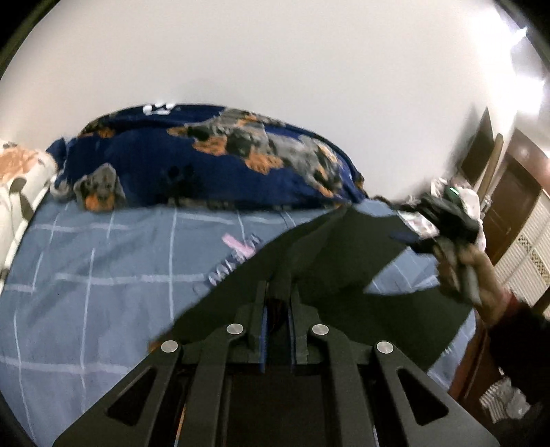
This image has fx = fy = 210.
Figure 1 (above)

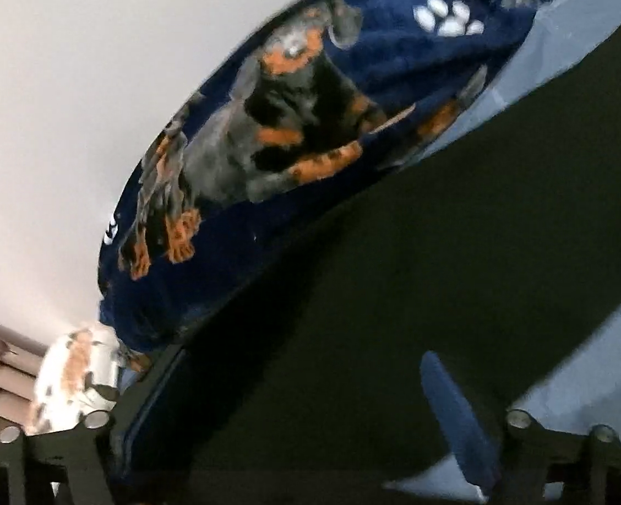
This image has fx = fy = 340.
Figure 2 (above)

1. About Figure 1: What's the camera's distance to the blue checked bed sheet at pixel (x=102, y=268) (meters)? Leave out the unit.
0.218
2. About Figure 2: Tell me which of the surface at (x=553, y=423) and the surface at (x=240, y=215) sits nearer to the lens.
surface at (x=553, y=423)
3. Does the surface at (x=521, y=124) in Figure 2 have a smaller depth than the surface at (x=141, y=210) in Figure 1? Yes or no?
Yes
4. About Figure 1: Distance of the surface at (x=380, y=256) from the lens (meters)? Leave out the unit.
0.478
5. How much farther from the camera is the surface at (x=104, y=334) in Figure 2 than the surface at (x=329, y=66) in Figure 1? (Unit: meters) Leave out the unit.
0.217
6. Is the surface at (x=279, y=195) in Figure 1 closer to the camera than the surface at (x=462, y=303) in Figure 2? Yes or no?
No
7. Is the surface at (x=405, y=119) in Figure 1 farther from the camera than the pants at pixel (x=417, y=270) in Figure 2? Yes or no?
Yes
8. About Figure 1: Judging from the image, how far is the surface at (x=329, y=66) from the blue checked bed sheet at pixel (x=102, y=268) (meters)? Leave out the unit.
0.690
